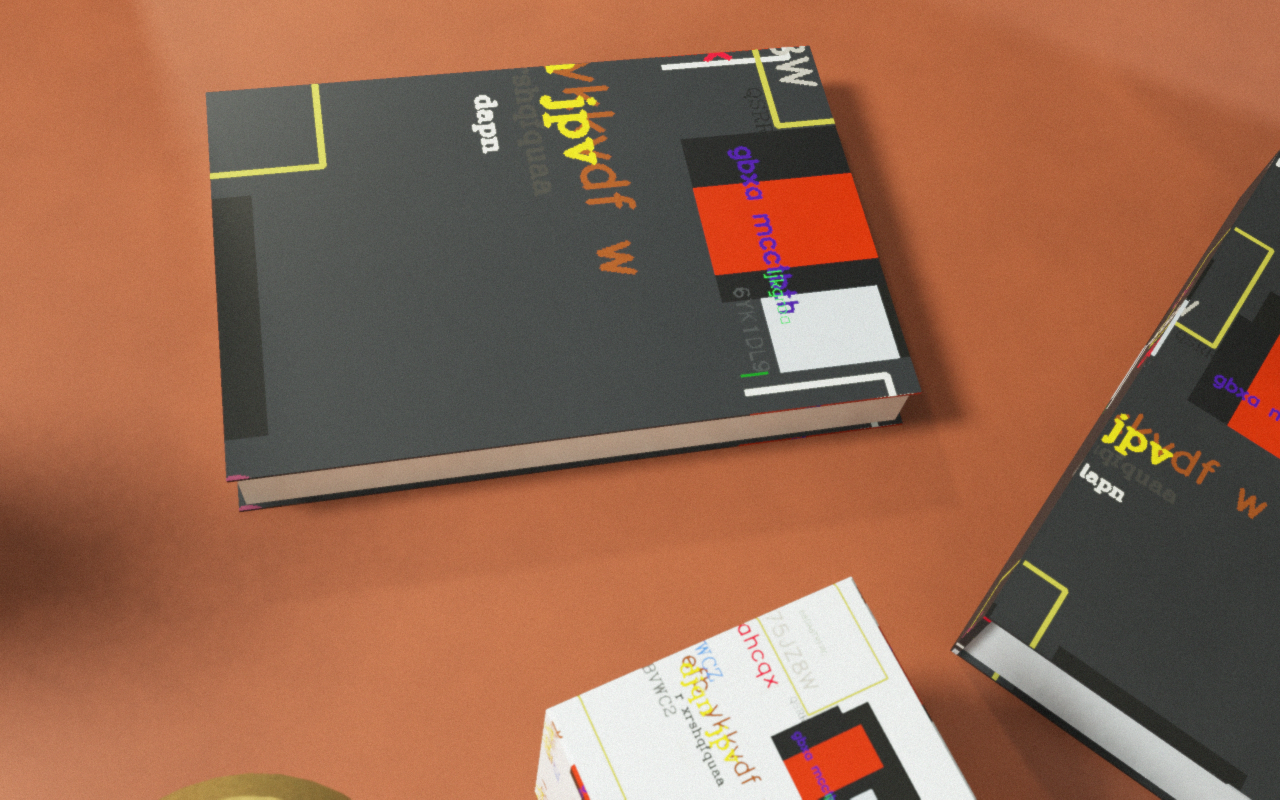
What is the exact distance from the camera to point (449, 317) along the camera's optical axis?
1.161 feet

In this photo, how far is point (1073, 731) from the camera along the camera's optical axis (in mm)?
336

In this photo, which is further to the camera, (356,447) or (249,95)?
(249,95)

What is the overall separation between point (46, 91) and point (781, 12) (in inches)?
9.25

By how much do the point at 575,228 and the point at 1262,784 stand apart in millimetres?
223

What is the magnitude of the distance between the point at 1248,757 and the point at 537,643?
0.564ft

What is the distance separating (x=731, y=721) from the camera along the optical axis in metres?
0.252

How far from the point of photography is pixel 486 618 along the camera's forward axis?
0.336 m

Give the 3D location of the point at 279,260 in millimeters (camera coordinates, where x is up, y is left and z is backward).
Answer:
(38, 98, -357)

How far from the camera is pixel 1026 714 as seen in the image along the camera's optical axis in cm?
33.8

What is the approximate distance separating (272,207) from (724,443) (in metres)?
0.141

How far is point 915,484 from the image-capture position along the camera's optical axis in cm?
36.6

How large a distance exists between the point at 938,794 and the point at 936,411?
150 millimetres

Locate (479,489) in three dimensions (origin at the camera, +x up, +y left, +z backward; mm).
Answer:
(-24, 43, -353)

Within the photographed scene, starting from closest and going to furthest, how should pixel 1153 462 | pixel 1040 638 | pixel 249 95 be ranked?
pixel 1040 638 → pixel 1153 462 → pixel 249 95

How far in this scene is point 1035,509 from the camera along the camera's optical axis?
0.366 meters

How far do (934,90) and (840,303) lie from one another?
10.9 cm

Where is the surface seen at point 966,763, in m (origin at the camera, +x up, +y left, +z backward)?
(-0.091, -0.082, -0.331)

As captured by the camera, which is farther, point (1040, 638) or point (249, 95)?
point (249, 95)

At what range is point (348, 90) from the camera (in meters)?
0.387

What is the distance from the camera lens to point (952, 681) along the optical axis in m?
0.341

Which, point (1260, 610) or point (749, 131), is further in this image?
point (749, 131)

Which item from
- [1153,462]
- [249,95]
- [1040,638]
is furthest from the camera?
[249,95]
